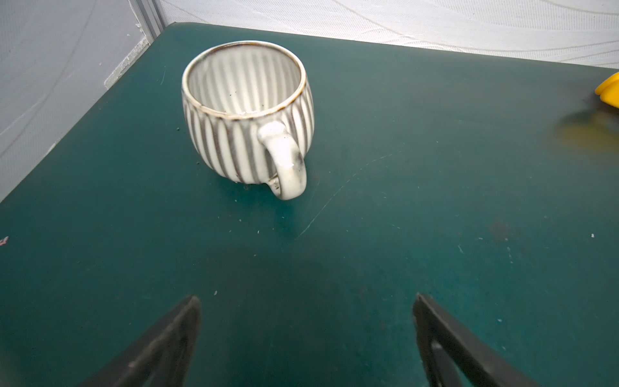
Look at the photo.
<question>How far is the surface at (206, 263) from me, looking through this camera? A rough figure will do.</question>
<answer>0.15 m</answer>
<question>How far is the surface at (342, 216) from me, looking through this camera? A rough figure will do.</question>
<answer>0.18 m</answer>
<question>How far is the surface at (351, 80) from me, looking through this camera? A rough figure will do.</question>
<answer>0.29 m</answer>
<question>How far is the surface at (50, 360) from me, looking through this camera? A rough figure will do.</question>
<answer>0.12 m</answer>
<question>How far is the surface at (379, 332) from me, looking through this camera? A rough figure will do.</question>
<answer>0.13 m</answer>
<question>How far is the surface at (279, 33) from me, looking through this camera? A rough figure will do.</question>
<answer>0.34 m</answer>
